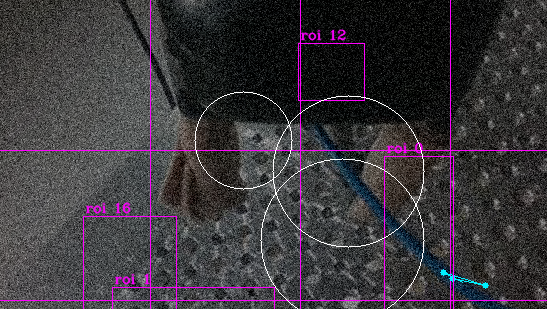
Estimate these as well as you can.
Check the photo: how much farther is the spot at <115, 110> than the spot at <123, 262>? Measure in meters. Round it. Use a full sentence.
The depth offset of the spot at <115, 110> relative to the spot at <123, 262> is 1.06 m.
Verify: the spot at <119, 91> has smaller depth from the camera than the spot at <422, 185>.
No.
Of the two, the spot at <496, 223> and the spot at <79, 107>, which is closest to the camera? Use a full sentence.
Looking at the spot at <496, 223> and the spot at <79, 107>, what sits nearer the lens is the spot at <496, 223>.
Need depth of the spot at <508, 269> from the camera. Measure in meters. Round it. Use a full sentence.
The z-distance from the camera to the spot at <508, 269> is 0.20 m.
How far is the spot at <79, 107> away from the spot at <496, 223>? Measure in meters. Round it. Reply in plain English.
Straight-line distance, the spot at <79, 107> to the spot at <496, 223>: 1.30 m.
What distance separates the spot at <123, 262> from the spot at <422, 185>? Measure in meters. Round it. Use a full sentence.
The 3D distance between the spot at <123, 262> and the spot at <422, 185> comes to 0.15 m.
